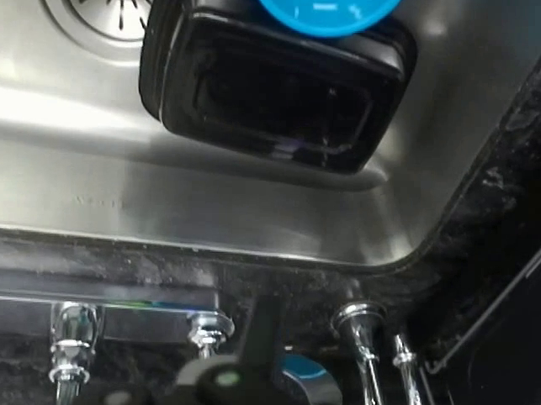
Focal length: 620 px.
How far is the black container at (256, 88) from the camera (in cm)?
48.5
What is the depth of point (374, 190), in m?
0.599
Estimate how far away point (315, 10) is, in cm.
45.7
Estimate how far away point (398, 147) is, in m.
0.580
